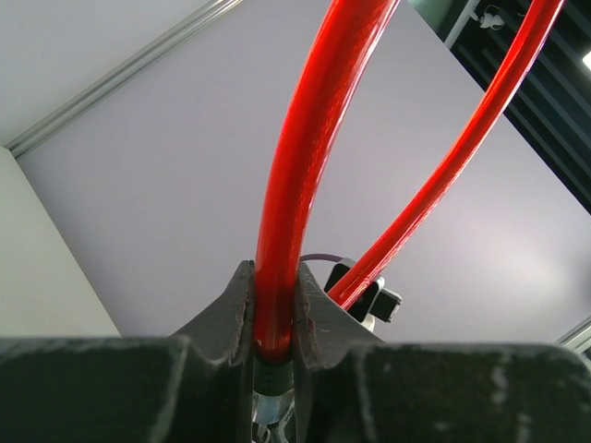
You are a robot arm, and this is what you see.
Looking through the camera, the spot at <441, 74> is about 87.8 cm away.
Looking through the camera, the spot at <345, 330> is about 8.3 cm away.
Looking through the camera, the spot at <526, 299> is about 81.2 cm away.
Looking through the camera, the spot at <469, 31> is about 271.9 cm away.
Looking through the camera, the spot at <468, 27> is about 270.9 cm away.
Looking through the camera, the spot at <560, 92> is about 248.1 cm away.
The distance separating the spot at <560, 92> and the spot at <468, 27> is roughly 73.1 cm.
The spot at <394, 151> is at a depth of 85.8 cm.
